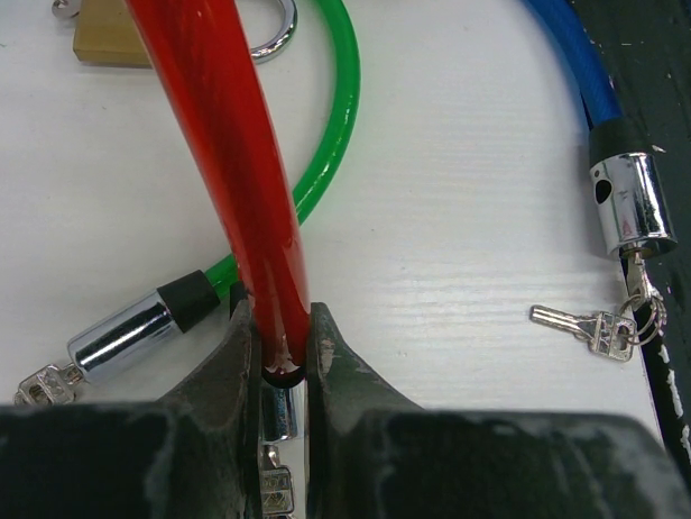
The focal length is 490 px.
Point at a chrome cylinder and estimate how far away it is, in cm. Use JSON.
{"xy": [632, 209], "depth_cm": 19.4}
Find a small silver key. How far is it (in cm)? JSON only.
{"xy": [602, 328], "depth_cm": 19.7}
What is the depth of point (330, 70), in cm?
24.9
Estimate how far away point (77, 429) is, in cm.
3.4
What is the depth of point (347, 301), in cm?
20.7
